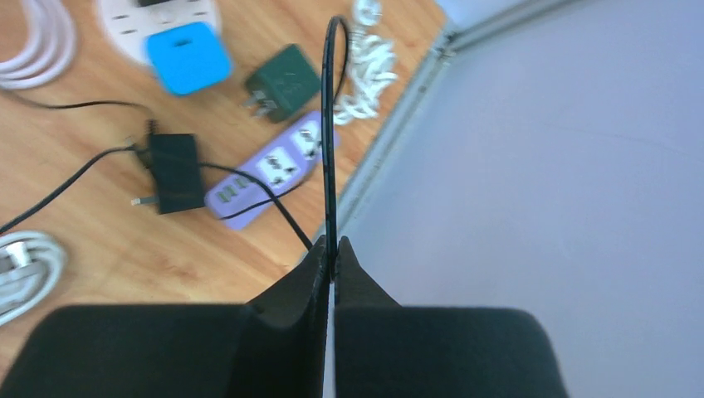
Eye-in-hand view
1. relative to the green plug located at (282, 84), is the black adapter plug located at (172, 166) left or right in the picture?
left
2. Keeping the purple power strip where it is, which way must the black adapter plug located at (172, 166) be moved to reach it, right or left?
right
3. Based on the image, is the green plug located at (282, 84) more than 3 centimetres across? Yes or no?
yes
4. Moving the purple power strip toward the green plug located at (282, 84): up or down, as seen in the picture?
up
